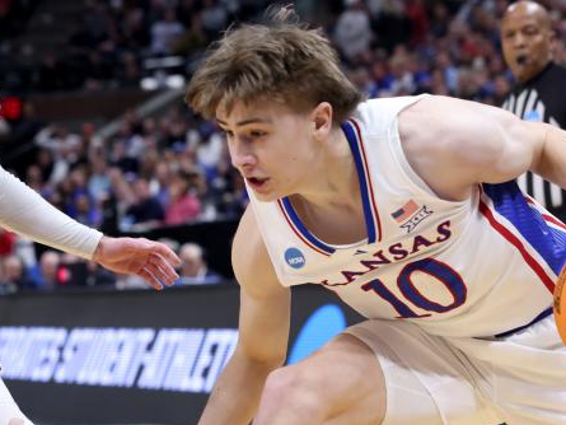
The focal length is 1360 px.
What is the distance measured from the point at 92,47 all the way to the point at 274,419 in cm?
2046

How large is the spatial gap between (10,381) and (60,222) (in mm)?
7080

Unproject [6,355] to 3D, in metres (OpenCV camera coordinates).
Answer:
(-2.26, 1.17, 11.15)

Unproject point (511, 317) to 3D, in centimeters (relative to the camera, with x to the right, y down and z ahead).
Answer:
(56, 25, 329)

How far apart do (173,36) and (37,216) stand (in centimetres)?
1859

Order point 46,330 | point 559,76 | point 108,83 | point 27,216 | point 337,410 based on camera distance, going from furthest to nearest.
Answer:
point 108,83, point 46,330, point 559,76, point 27,216, point 337,410

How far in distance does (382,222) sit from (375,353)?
0.36m

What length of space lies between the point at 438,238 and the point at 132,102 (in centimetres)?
1879

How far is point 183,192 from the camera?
14016 mm

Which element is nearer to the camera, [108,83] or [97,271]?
[97,271]

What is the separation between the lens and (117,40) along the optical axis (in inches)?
915

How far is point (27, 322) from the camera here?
10971 millimetres

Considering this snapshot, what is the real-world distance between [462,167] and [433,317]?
0.41 meters

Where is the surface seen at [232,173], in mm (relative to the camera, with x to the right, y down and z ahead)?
(-548, -417, 14651)

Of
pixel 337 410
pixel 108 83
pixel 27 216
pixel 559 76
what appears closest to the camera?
pixel 337 410

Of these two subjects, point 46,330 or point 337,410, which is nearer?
point 337,410

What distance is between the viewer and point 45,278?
13132 mm

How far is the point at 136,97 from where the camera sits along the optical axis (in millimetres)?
21696

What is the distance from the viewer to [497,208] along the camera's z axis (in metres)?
3.34

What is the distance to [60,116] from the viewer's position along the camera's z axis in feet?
71.6

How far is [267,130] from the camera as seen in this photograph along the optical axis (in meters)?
2.98

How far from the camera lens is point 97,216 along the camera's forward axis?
15665mm

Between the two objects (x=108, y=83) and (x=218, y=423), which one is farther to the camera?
(x=108, y=83)
